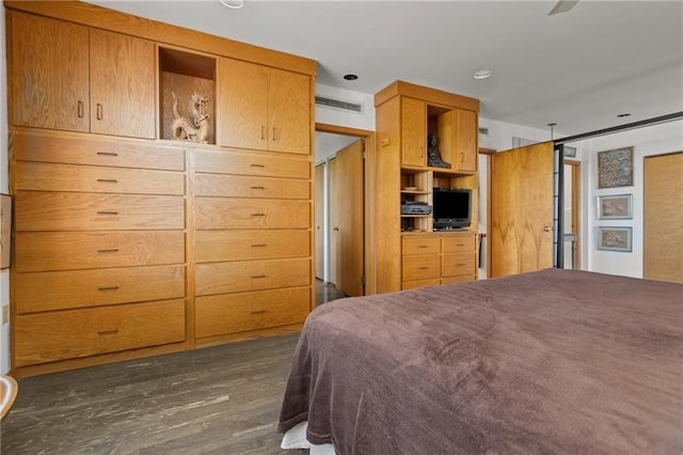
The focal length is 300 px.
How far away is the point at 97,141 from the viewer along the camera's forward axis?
222 cm

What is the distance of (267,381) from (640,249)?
18.8ft

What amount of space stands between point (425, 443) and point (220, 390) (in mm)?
1606

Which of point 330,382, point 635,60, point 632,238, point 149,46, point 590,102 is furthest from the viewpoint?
point 632,238

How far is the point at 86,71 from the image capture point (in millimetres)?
2215

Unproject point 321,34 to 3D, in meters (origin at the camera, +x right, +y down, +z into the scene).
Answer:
(-0.17, -1.61, 2.55)

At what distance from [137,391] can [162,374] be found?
223mm

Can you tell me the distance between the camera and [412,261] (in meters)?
3.49

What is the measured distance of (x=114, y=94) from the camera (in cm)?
228

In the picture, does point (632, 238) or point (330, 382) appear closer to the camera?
point (330, 382)

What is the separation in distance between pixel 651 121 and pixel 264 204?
3.92 meters

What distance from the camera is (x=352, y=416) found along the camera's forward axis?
3.18ft

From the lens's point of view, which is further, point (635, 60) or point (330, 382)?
point (635, 60)

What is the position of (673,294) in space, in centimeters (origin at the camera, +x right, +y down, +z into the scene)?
(168, 34, 154)

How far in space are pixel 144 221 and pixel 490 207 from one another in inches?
180

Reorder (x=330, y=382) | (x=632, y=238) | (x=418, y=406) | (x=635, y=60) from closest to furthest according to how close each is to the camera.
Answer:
(x=418, y=406), (x=330, y=382), (x=635, y=60), (x=632, y=238)

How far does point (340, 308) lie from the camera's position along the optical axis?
50.6 inches

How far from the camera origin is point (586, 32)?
99.0 inches

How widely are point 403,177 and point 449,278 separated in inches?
54.5

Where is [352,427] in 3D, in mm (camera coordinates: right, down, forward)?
(36, 635, 966)

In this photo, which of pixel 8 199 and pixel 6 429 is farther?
pixel 8 199

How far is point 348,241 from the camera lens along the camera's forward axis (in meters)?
4.39

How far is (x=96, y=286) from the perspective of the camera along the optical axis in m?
2.22
